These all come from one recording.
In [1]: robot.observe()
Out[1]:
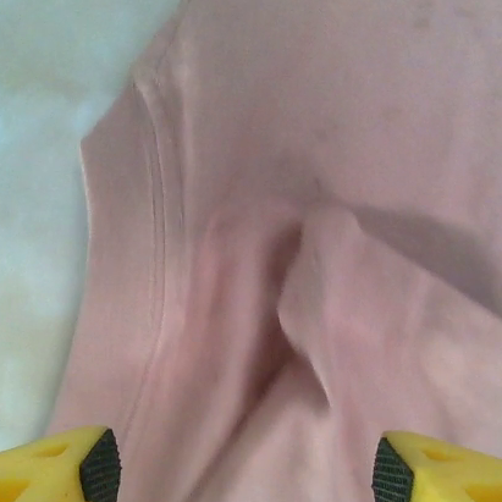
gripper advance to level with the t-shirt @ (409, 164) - 0.088 m
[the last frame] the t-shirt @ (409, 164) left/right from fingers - right: 0.053 m
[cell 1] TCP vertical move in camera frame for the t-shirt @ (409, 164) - up
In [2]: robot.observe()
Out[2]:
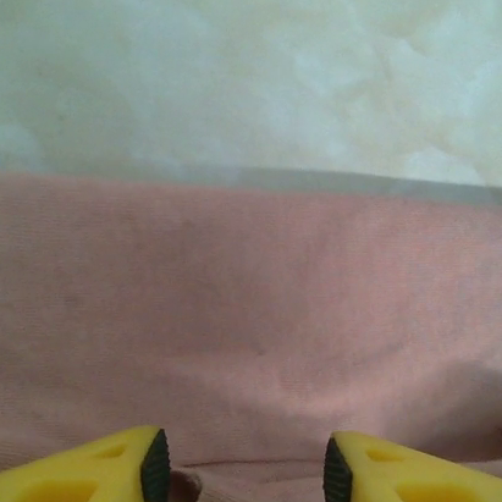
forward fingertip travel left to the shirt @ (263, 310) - 0.040 m
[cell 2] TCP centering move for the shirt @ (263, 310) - right: 0.004 m, up: 0.009 m
